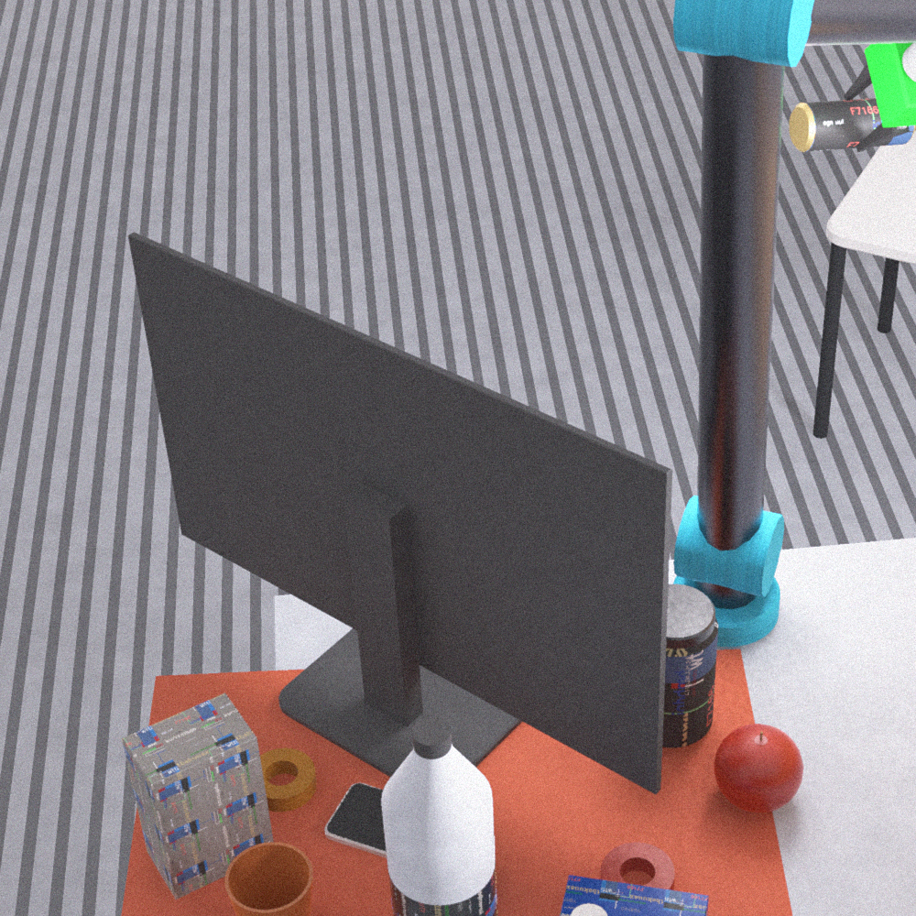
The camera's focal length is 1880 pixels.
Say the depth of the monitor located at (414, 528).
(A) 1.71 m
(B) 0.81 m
A
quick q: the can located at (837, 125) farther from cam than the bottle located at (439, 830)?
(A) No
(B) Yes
B
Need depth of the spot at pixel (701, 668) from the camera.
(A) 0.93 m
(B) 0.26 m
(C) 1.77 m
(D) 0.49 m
C
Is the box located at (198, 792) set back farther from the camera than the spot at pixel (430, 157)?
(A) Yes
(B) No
B
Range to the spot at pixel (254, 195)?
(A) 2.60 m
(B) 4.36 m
B
